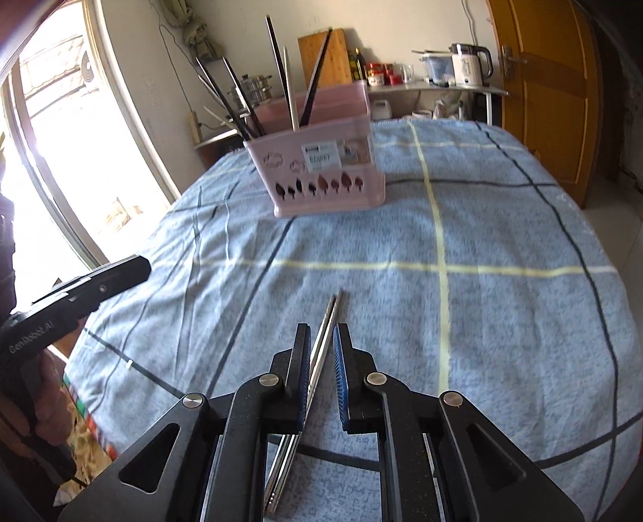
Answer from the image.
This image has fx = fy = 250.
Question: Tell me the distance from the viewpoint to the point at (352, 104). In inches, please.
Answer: 9.2 in, roughly.

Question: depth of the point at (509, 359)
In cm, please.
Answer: Roughly 12.4 cm.

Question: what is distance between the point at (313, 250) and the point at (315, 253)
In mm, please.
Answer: About 6 mm, straight-line.

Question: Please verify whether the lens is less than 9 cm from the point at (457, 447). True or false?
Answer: true

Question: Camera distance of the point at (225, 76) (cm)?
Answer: 131.4 cm or so.

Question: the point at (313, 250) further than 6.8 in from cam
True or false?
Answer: true

